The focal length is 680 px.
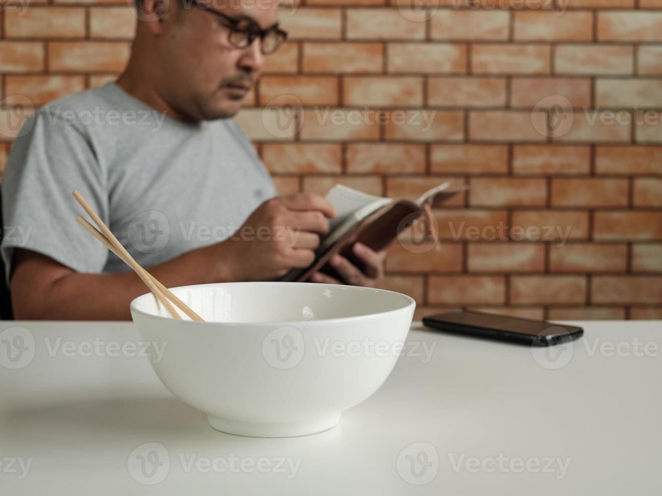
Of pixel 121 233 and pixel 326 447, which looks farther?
pixel 121 233

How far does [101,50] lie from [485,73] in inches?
46.0

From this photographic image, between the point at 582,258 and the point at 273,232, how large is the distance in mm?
1371

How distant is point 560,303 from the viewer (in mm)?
2184

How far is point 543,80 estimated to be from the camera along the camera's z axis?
2.13 meters

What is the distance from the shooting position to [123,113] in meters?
1.39

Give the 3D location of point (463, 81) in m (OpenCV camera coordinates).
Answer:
(0.41, -0.51, 2.11)

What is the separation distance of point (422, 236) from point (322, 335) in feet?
5.68

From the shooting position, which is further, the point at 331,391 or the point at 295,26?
the point at 295,26

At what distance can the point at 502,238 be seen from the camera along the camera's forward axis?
84.5 inches

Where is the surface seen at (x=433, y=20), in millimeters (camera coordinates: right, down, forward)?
(313, -693, 2086)

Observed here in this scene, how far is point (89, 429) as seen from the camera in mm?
475

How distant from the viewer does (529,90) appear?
2127 millimetres

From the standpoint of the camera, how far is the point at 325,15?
6.75 ft

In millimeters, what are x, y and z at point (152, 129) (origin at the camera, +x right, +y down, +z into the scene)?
(-369, -244, 1404)

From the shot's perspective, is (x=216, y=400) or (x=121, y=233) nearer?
(x=216, y=400)

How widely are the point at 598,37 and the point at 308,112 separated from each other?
0.93 m

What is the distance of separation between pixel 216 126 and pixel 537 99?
1052 millimetres

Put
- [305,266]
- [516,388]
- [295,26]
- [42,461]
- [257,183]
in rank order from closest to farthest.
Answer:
[42,461]
[516,388]
[305,266]
[257,183]
[295,26]

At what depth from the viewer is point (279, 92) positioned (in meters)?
2.08

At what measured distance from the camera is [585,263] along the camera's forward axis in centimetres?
218

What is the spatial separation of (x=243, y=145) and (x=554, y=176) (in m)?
1.01

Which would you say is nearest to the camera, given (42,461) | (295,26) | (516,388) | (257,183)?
(42,461)
